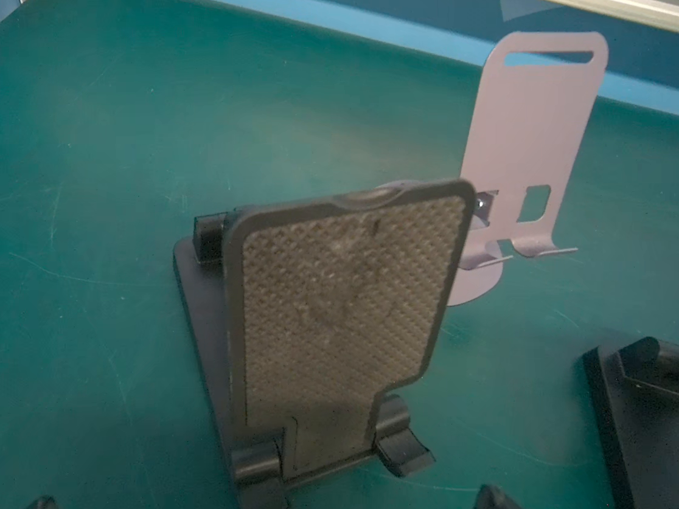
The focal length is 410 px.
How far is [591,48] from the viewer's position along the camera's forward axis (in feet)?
0.567

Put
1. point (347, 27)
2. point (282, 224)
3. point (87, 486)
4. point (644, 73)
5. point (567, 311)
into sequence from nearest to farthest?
point (282, 224)
point (87, 486)
point (567, 311)
point (347, 27)
point (644, 73)

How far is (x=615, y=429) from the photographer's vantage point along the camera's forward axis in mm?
200

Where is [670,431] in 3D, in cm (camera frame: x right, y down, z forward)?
(14.2, 7.3, 20.8)

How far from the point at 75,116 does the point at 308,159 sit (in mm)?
146

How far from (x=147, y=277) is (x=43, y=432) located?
73mm

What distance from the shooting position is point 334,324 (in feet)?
0.366

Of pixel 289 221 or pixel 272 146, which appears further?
pixel 272 146

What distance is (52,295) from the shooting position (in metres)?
0.160

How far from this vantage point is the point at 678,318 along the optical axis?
268mm

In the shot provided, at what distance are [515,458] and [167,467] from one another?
5.60 inches

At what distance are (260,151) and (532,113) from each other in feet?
0.478

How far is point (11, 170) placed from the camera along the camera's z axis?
192 millimetres

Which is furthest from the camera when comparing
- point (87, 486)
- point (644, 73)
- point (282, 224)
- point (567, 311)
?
point (644, 73)

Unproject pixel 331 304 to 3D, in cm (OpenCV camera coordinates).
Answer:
(-0.3, 1.3, 10.8)

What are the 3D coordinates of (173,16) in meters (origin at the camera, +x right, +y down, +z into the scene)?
(-0.139, -0.183, 0.324)

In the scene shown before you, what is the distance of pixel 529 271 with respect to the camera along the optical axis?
25.6cm

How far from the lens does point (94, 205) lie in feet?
0.637

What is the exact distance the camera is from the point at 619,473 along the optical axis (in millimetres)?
190

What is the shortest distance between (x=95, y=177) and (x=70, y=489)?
0.484ft

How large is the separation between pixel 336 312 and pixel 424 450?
0.239 ft

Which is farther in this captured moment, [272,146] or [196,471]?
[272,146]

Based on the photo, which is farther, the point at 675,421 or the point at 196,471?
the point at 675,421
